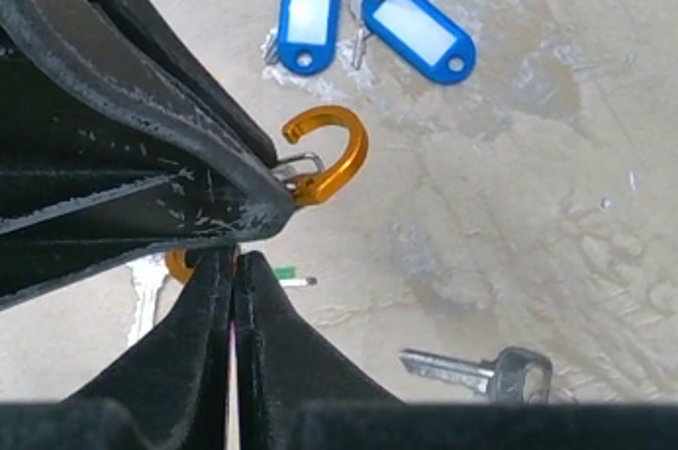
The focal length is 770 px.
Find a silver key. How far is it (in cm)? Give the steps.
Position in the image: (514, 378)
Opposite edges: (414, 375), (551, 375)
Size in pixels = 551 − 414 = 137 px
Physical size ≈ 4.8 cm
Distance from the camera = focal length × physical size ÷ size in pixels = 770 × 4.8 ÷ 137 = 27.0 cm
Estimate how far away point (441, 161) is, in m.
0.28
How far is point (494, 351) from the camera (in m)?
0.27
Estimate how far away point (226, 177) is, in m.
0.14
